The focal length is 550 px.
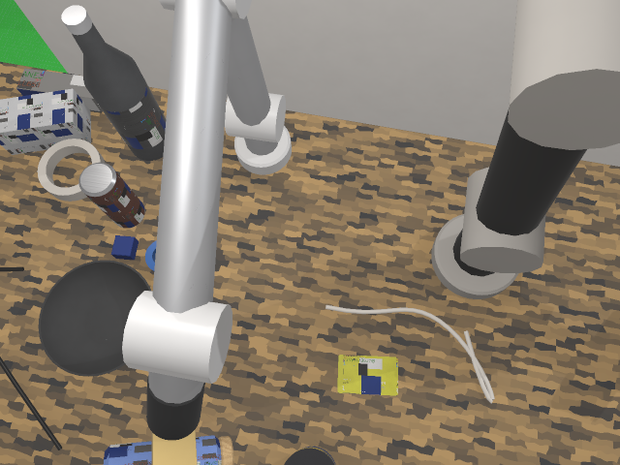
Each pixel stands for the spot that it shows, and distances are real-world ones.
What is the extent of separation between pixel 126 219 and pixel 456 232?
50.4cm

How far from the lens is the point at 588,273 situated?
0.830 m

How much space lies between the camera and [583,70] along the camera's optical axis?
0.337m

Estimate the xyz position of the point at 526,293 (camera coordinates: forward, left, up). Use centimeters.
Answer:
(82.3, -32.4, -9.1)

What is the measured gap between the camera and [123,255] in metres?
0.845

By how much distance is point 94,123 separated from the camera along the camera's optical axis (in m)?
0.954

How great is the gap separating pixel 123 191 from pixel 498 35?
2.363 ft

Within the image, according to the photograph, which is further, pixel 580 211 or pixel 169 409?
pixel 580 211

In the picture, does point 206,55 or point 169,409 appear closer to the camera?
point 206,55

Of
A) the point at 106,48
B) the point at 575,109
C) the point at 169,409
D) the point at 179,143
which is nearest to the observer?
the point at 575,109

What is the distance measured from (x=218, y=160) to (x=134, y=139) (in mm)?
413

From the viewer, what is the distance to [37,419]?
2.570 feet

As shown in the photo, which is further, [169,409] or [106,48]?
[106,48]

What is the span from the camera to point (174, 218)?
476mm

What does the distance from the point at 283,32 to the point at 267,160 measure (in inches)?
15.54

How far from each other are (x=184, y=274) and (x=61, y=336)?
17.45 inches

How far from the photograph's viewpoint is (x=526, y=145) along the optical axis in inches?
18.36

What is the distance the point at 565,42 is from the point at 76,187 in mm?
762

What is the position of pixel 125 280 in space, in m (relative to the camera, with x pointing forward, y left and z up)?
(0.837, 0.281, -0.073)

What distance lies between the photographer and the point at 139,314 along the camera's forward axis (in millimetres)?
466

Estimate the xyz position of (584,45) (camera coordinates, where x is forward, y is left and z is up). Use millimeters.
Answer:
(343, -171, 117)

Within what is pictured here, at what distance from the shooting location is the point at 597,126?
38.7 centimetres

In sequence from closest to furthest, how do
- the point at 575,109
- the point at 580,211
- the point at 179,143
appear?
1. the point at 575,109
2. the point at 179,143
3. the point at 580,211
